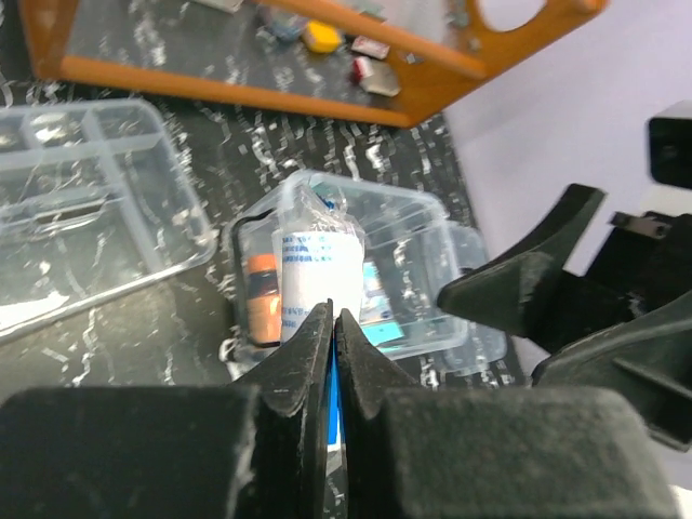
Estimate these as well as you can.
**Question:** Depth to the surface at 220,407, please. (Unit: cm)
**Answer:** 3.3

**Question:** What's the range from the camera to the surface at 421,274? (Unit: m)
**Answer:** 0.495

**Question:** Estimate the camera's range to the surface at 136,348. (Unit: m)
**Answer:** 0.344

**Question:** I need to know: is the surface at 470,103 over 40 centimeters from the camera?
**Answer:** Yes

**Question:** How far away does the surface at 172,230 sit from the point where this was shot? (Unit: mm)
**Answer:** 388

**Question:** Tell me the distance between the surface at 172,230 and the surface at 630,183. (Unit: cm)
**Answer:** 65.1

